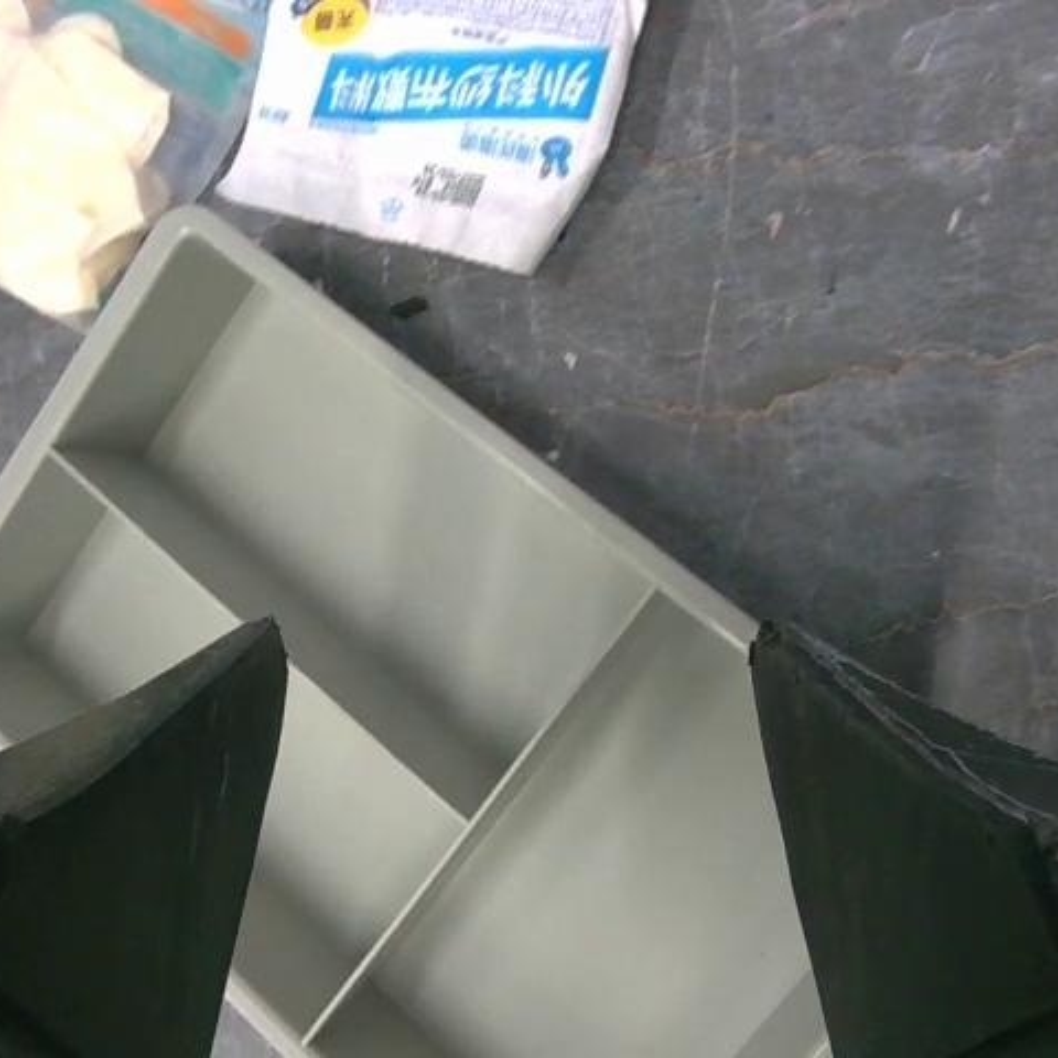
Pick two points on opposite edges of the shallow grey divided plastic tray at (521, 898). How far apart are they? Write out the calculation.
Actual size ≈ 13.9 cm
Opposite edges: (234, 977), (593, 502)
Apparent size = √((593 − 234)² + (977 − 502)²) = 595 px
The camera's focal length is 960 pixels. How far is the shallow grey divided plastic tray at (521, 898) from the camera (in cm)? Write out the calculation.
Distance from the camera = focal length × actual size / apparent size = 960 × 13.9 / 595 = 22.4 cm
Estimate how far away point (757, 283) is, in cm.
22.6
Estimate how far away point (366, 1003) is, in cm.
23.7
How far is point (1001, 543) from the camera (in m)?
0.210
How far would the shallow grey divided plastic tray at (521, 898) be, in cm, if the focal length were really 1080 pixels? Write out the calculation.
Distance from the camera = focal length × actual size / apparent size = 1080 × 13.9 / 595 = 25.2 cm
